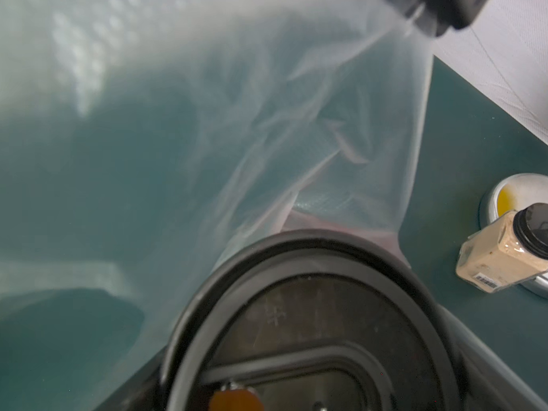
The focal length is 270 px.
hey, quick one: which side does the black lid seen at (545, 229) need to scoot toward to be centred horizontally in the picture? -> Left
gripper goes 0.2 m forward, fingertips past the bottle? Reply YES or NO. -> YES
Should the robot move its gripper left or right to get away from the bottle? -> Left
